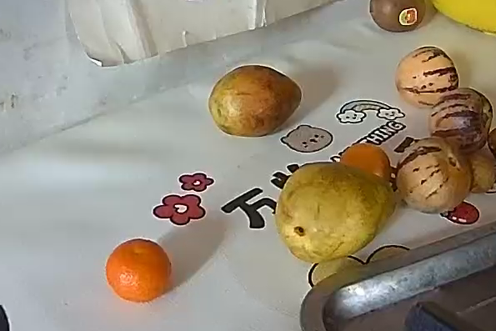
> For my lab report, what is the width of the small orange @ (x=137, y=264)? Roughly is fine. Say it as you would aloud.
Thirty-four millimetres
